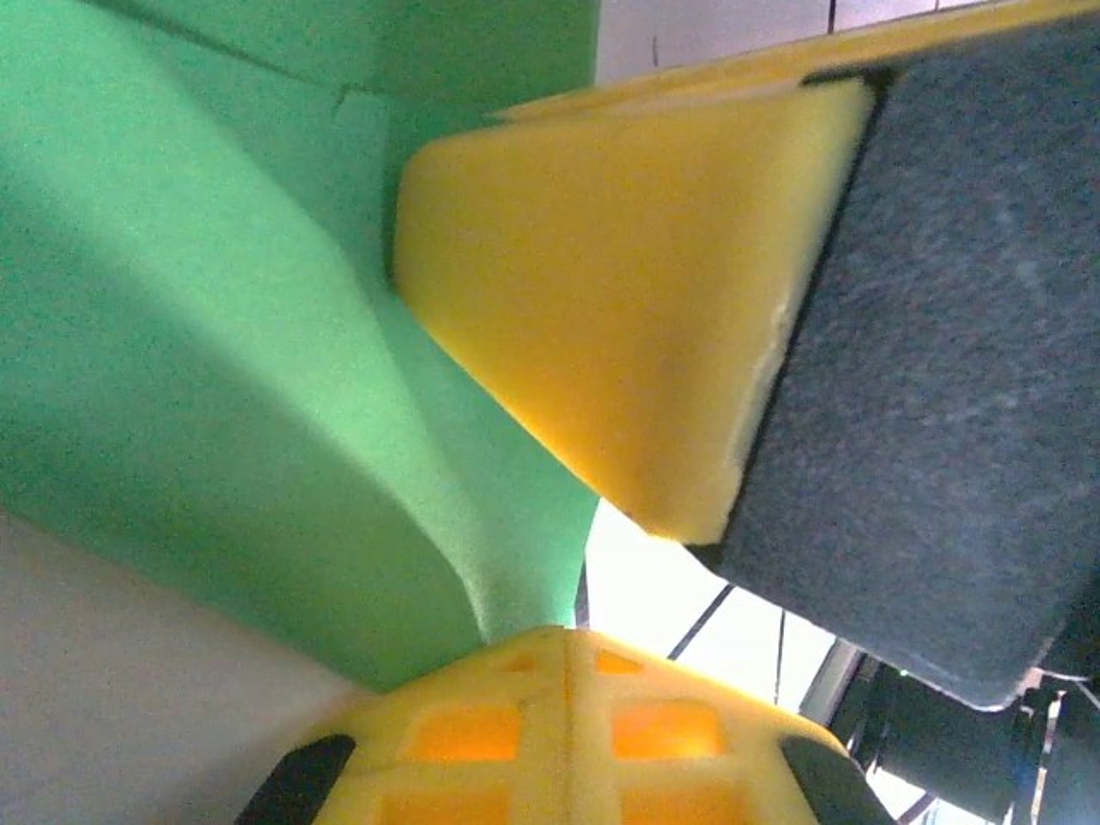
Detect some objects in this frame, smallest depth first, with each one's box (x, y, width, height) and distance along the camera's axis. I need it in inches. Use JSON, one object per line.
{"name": "green fabric", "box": [0, 0, 595, 689], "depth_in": 2.2}
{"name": "green fabric", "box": [95, 0, 503, 108], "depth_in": 2.8}
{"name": "black plastic part", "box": [875, 674, 168, 148], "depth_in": 12.4}
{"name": "black plastic part", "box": [1011, 689, 46, 136], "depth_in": 12.5}
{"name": "black plastic part", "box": [825, 655, 55, 98], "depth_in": 12.7}
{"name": "black plastic part", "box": [849, 665, 53, 107], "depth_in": 13.1}

